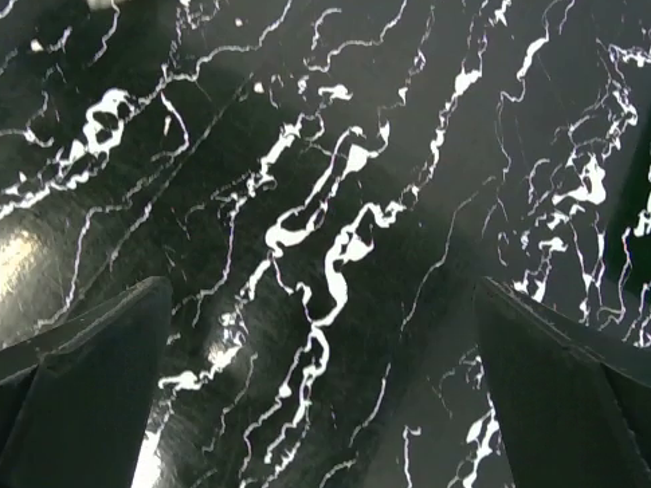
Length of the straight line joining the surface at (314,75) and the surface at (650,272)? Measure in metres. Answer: The distance is about 0.291 metres.
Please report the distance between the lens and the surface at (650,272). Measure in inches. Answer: 15.6 inches or so.
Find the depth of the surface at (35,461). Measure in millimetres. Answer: The surface at (35,461) sits about 82 millimetres away.
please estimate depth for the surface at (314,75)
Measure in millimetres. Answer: 356 millimetres, roughly.
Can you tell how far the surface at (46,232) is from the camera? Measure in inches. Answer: Estimated at 11.7 inches.
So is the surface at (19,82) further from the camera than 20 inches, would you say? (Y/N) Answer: N
